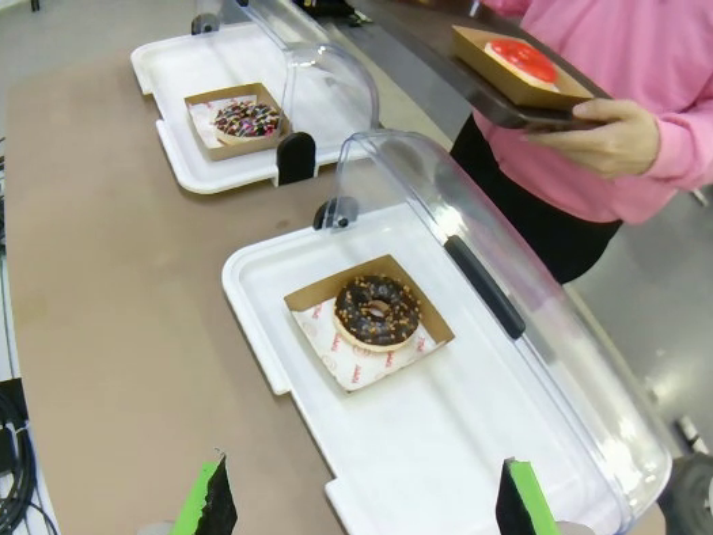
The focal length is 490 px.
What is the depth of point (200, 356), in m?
0.50
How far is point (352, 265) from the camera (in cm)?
58.2
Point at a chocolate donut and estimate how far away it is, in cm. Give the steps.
Position in the image: (376, 311)
Opposite edges: (334, 313), (418, 313)
Span in the image = 418 - 334 = 84 px
Actual span ≈ 9.1 cm
Depth = focal length · actual span / span in the image = 490 · 9.1 / 84 = 53.1 cm
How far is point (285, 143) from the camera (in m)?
0.59
